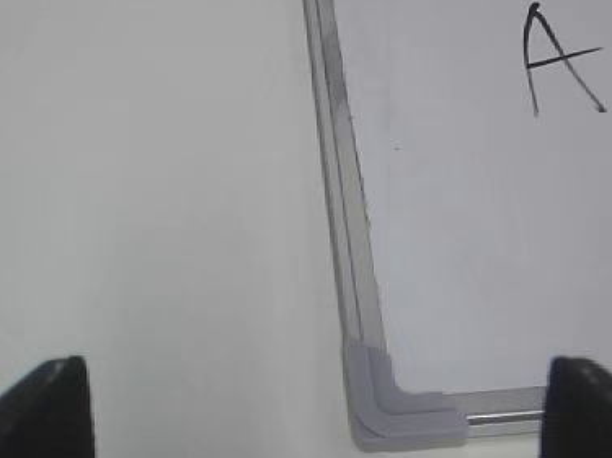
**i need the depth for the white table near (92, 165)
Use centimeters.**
That's 46.0 centimeters.

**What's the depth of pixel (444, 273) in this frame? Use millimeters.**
398 millimeters or so.

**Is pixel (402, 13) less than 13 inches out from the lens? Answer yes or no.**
no

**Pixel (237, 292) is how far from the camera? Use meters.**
Pixel (237, 292) sits about 0.403 meters away.

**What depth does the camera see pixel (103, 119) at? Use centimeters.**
It's roughly 48.1 centimeters from the lens.

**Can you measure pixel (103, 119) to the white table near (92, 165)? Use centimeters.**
~3.7 centimeters

